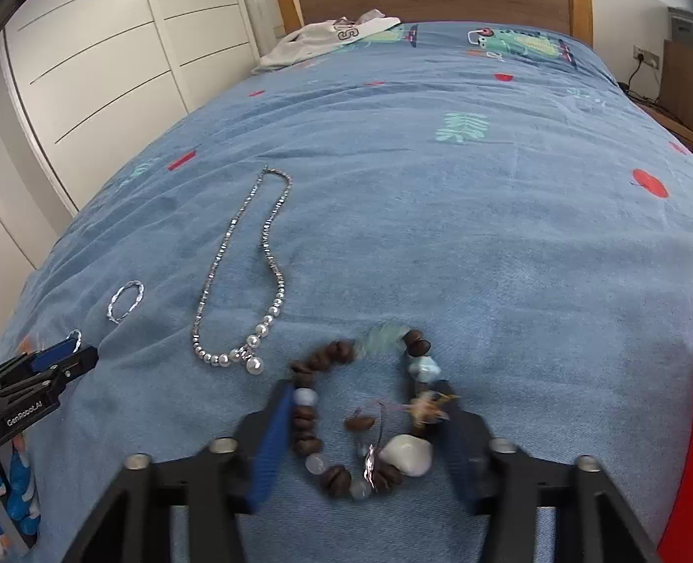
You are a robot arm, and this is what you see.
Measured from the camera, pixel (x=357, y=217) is 0.179 metres away.
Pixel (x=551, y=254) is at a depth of 0.134 metres.
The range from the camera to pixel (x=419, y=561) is 0.064 metres.
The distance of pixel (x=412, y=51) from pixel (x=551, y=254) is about 0.908 metres.
